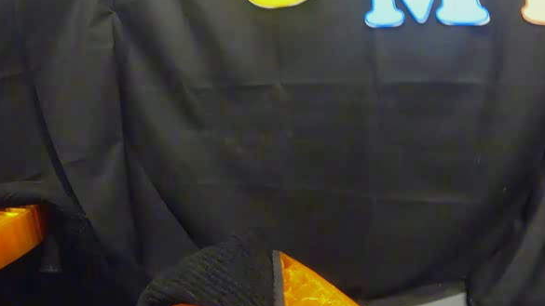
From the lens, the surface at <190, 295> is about 9.6 centimeters away.
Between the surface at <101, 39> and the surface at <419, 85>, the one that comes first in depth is the surface at <419, 85>.
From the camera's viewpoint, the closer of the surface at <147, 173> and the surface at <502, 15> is the surface at <502, 15>.
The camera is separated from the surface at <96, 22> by 82.0 centimeters.
